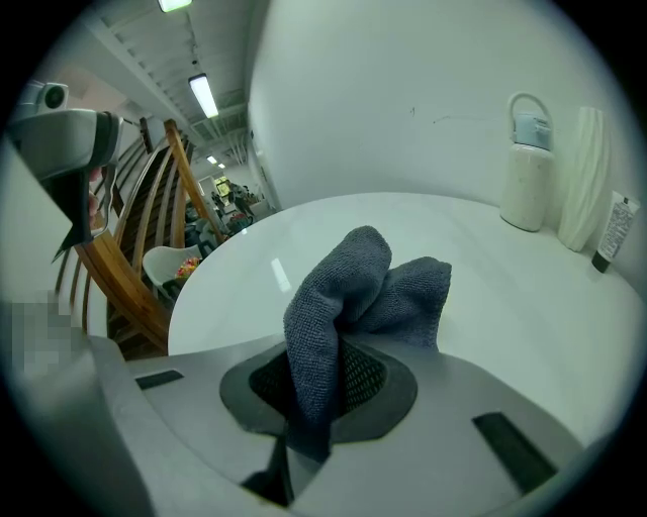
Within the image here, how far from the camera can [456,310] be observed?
0.10 meters

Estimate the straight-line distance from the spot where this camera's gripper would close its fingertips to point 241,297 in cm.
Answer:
13.6

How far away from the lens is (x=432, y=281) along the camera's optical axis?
0.281 feet

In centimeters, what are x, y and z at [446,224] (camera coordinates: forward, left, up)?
(20.9, -20.1, 5.1)

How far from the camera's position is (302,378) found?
0.07 m

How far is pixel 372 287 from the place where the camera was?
93 mm

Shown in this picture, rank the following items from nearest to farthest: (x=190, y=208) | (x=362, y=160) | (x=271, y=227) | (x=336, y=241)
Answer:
1. (x=336, y=241)
2. (x=271, y=227)
3. (x=362, y=160)
4. (x=190, y=208)

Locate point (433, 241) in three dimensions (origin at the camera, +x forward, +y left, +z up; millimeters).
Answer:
(185, -152, 20)

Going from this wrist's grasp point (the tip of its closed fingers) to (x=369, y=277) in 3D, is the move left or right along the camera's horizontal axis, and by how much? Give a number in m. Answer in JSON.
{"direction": "right", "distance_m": 0.036}

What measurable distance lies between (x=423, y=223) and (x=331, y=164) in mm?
656

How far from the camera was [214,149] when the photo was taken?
3.10 meters

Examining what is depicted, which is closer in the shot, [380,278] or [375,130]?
[380,278]

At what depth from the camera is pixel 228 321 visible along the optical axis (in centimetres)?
16.0

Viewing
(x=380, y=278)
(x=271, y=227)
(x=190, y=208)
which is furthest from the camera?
(x=190, y=208)

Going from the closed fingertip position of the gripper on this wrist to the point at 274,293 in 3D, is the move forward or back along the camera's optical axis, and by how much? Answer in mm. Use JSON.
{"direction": "forward", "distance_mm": 78}

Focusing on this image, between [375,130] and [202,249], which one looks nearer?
[375,130]

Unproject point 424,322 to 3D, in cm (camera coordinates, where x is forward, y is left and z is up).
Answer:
(9.1, -7.0, -4.7)

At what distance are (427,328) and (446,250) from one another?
0.13 meters

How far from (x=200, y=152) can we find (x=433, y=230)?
16.928 ft

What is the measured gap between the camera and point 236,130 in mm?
2973

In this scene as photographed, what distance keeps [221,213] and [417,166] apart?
414.7cm

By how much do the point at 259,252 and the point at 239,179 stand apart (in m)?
4.53

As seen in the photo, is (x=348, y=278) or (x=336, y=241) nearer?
(x=348, y=278)

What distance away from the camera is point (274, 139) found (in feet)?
4.63

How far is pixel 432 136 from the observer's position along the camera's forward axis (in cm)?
26.5

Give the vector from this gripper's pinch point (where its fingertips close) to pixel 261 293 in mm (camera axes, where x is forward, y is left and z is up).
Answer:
(83, 74, 4)

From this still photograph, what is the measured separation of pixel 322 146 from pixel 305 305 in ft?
2.85
